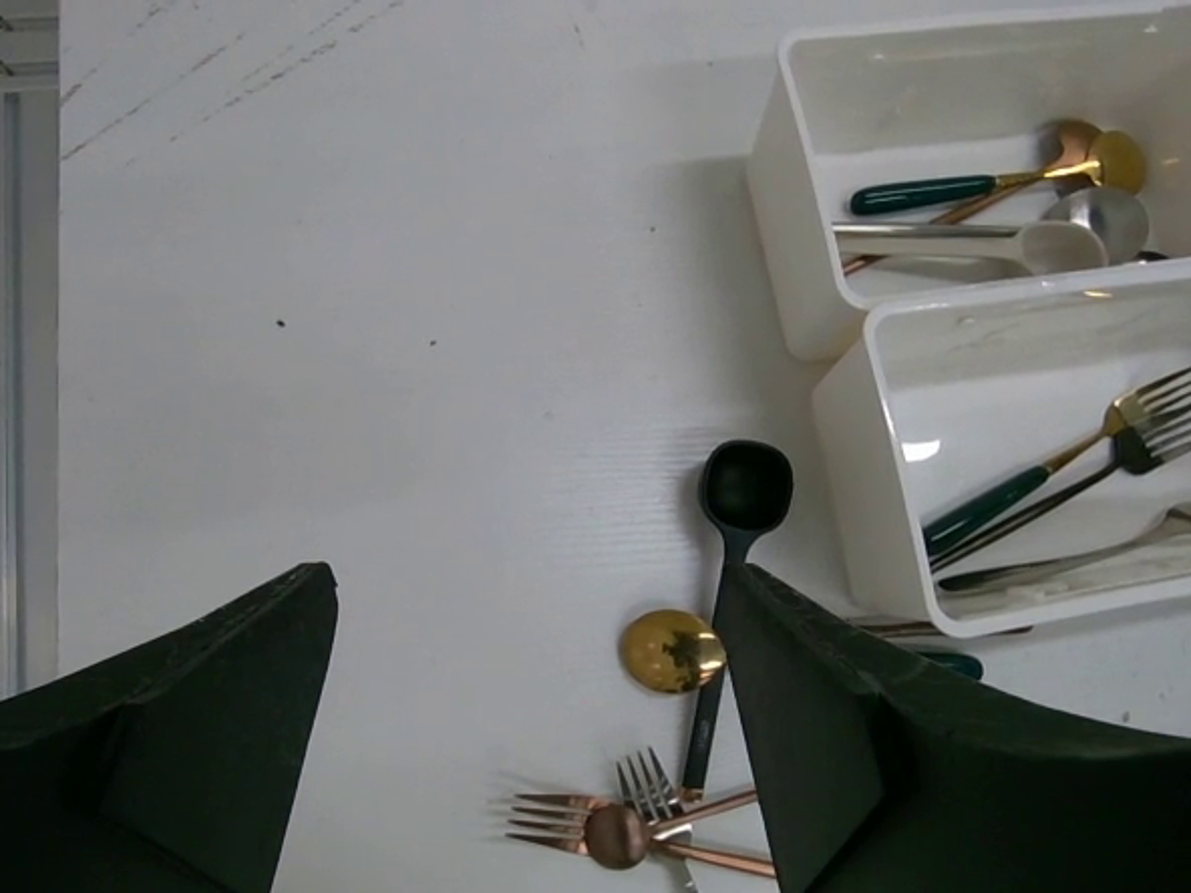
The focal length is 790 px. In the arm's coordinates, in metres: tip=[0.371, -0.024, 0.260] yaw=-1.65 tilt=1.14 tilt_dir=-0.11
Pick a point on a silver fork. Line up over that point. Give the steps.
Silver fork: at (658, 789)
Going straight down, the gripper lands at: (504, 651)
Offset right in the picture ≈ 0.075 m
Offset up in the picture ≈ -0.065 m
Picture right, in the arm's axes = (cos(yaw), sin(yaw)) = (cos(-1.65), sin(-1.65)) = (-0.079, -0.997)
Picture up, in the arm's axes = (-sin(yaw), cos(yaw)) = (0.997, -0.079)
Move = offset right * picture right + offset up * picture up = 0.075 * (-0.079, -0.997) + (-0.065) * (0.997, -0.079) = (-0.071, -0.070) m
Goal = tip + move = (0.371, -0.024) + (-0.071, -0.070) = (0.300, -0.094) m
Distance to move = sqrt((-0.071)^2 + (-0.070)^2) = 0.100 m
Already lined up (within 0.02 m)? 0.100 >= 0.02, so no
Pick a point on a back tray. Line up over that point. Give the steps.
Back tray: at (797, 222)
Going straight down, the gripper lands at: (504, 651)
Offset right in the picture ≈ 0.137 m
Offset up in the picture ≈ 0.198 m
Picture right, in the arm's axes = (cos(yaw), sin(yaw)) = (cos(-1.65), sin(-1.65)) = (-0.079, -0.997)
Picture up, in the arm's axes = (-sin(yaw), cos(yaw)) = (0.997, -0.079)
Move = offset right * picture right + offset up * picture up = 0.137 * (-0.079, -0.997) + 0.198 * (0.997, -0.079) = (0.187, -0.152) m
Goal = tip + move = (0.371, -0.024) + (0.187, -0.152) = (0.558, -0.176) m
Distance to move = sqrt(0.187^2 + (-0.152)^2) = 0.241 m
Already lined up (within 0.02 m)? 0.241 >= 0.02, so no
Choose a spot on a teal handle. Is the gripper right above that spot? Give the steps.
Teal handle: at (970, 190)
Going straight down, the gripper lands at: (504, 651)
Offset right in the picture ≈ 0.259 m
Offset up in the picture ≈ 0.253 m
Picture right, in the arm's axes = (cos(yaw), sin(yaw)) = (cos(-1.65), sin(-1.65)) = (-0.079, -0.997)
Picture up, in the arm's axes = (-sin(yaw), cos(yaw)) = (0.997, -0.079)
Move = offset right * picture right + offset up * picture up = 0.259 * (-0.079, -0.997) + 0.253 * (0.997, -0.079) = (0.232, -0.278) m
Goal = tip + move = (0.371, -0.024) + (0.232, -0.278) = (0.603, -0.302) m
Distance to move = sqrt(0.232^2 + (-0.278)^2) = 0.362 m
Lined up (within 0.02 m)? 0.362 >= 0.02, so no
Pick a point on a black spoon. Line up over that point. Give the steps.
Black spoon: at (743, 489)
Going straight down, the gripper lands at: (504, 651)
Offset right in the picture ≈ 0.118 m
Offset up in the picture ≈ 0.079 m
Picture right, in the arm's axes = (cos(yaw), sin(yaw)) = (cos(-1.65), sin(-1.65)) = (-0.079, -0.997)
Picture up, in the arm's axes = (-sin(yaw), cos(yaw)) = (0.997, -0.079)
Move = offset right * picture right + offset up * picture up = 0.118 * (-0.079, -0.997) + 0.079 * (0.997, -0.079) = (0.069, -0.124) m
Goal = tip + move = (0.371, -0.024) + (0.069, -0.124) = (0.440, -0.148) m
Distance to move = sqrt(0.069^2 + (-0.124)^2) = 0.142 m
Already lined up (within 0.02 m)? 0.142 >= 0.02, so no
